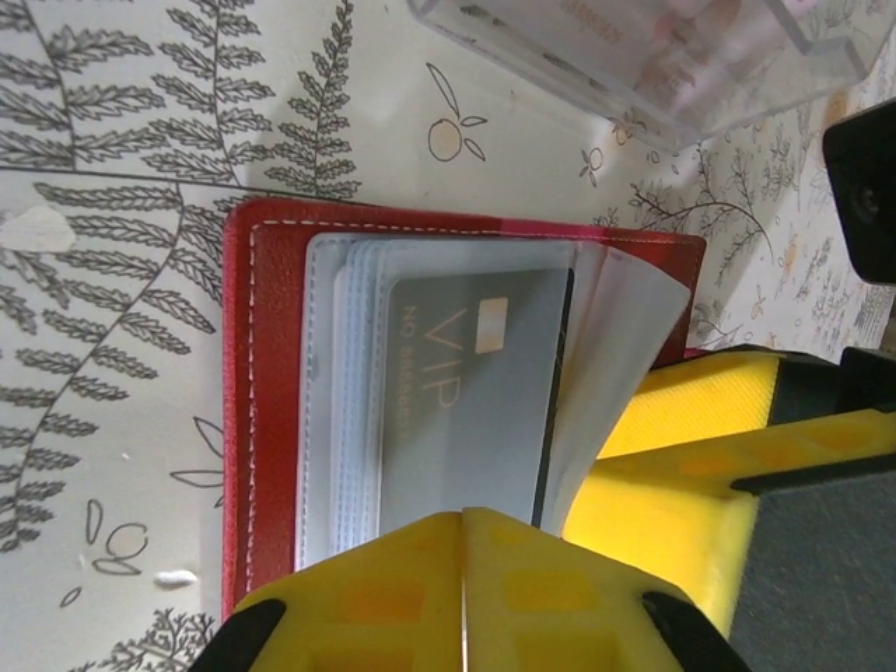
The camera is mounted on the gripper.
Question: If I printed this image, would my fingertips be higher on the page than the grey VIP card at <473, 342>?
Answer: No.

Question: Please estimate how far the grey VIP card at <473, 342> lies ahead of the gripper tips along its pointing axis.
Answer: 29 mm in the pointing direction.

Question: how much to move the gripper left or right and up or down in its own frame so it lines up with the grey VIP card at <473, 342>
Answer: Go 2 mm right and 23 mm up.

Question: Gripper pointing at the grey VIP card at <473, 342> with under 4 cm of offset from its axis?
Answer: Yes

